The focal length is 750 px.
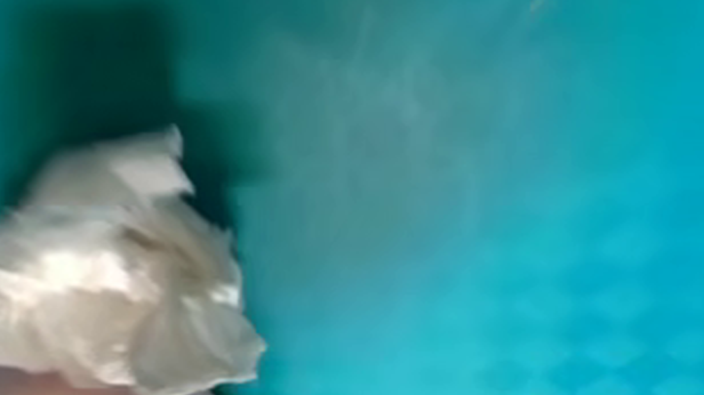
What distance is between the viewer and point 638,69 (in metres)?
0.14

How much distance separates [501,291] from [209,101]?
8.2 centimetres

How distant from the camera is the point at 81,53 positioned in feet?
0.45

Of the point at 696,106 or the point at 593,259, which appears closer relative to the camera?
the point at 696,106

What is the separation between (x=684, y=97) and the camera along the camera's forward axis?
0.15m

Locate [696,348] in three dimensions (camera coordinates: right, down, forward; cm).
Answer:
(8.1, 3.6, 19.3)

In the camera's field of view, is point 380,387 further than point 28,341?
Yes

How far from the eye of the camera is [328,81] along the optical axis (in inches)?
5.63

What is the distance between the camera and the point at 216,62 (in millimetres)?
140

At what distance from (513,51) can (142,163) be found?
7.2 centimetres

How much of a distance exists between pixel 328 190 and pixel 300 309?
0.127ft

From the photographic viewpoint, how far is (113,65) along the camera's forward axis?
140 millimetres

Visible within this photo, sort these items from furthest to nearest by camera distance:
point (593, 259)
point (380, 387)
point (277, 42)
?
1. point (380, 387)
2. point (593, 259)
3. point (277, 42)

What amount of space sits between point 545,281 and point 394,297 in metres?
0.03

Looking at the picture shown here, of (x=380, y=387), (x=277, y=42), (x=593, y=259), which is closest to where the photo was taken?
(x=277, y=42)

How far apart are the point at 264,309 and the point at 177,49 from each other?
0.07 meters

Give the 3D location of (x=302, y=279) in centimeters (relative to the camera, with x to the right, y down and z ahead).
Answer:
(-1.2, 2.0, 17.8)

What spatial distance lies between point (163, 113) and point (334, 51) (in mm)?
37

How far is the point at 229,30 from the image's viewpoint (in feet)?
0.45

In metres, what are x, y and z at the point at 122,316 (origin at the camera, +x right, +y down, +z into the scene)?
(-0.046, 0.024, 0.143)

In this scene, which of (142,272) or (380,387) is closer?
(142,272)

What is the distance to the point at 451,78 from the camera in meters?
0.14

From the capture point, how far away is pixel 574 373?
0.20 meters
